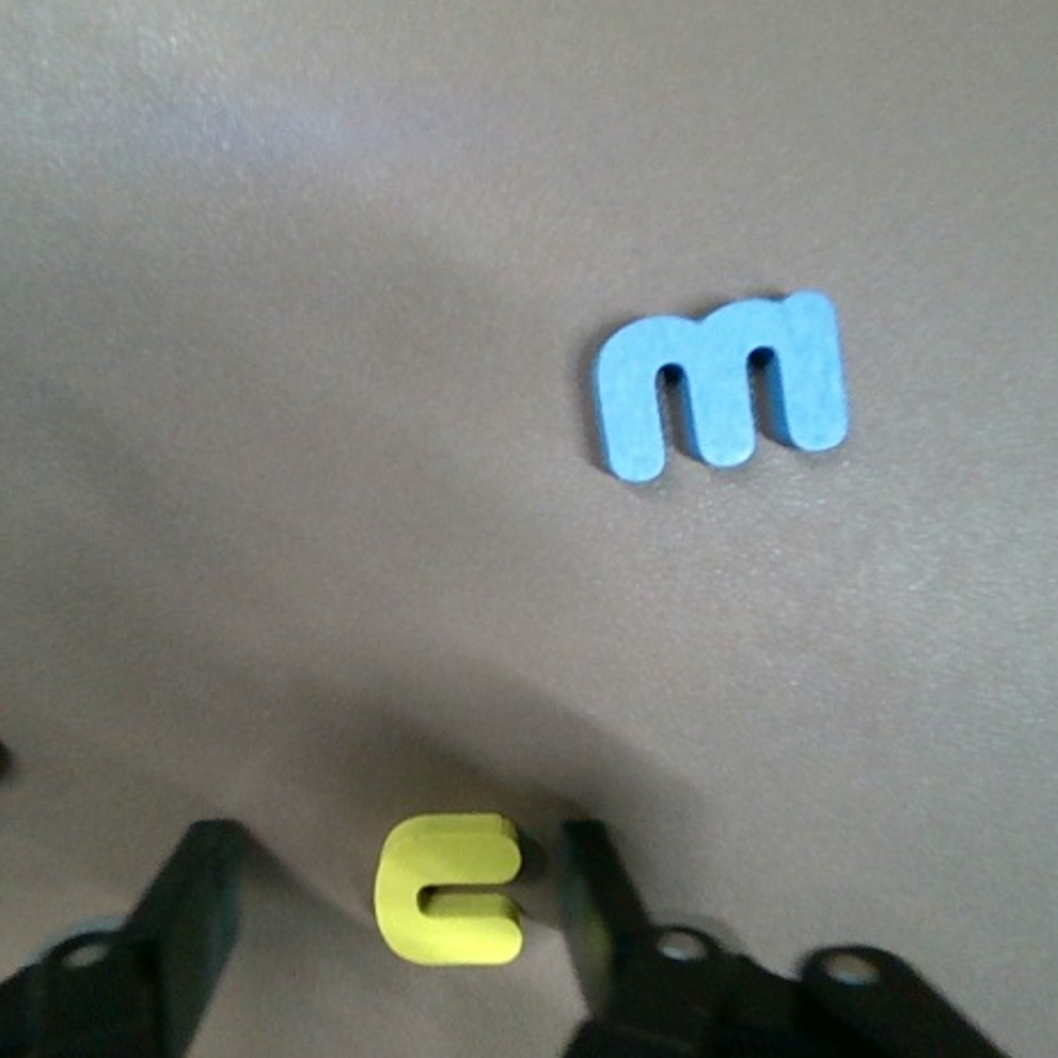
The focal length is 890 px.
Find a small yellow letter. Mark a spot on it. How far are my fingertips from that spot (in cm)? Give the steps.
Where the fingertips would meet: at (400, 853), depth ≈ 16.4 cm
Small yellow letter: at (404, 891), depth ≈ 14.5 cm
Ahead = object depth - fingertip depth = 14.5 - 16.4 = -1.9 cm
Right of the fingertips ≈ 0.2 cm
Down from the fingertips ≈ 0.0 cm
Straight-line distance = sqrt(ahead^2 + right^2 + down^2) = sqrt((-1.9)^2 + 0.2^2 + 0.0^2) = 1.9 cm
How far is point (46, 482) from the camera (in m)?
0.145
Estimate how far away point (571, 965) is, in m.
0.153
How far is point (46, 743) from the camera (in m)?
0.151
